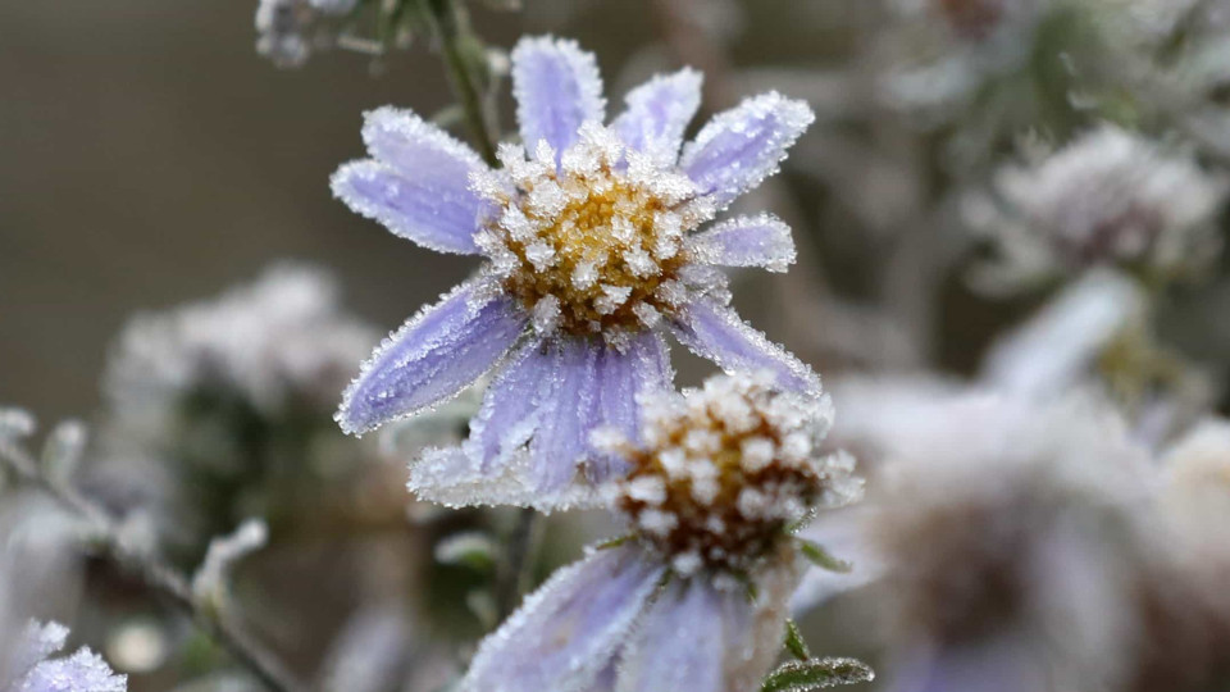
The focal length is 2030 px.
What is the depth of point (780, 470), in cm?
10.0
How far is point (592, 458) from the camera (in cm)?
10.3
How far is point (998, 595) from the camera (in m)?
0.116
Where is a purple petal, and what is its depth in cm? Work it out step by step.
Location: (431, 356)
Endpoints: (338, 420), (513, 303)
Size in pixels = √((513 - 338)² + (420 - 303)²) = 211 px
Physical size ≈ 1.1 cm
Depth = focal length · physical size / size in pixels = 2030 · 1.1 / 211 = 10.6 cm
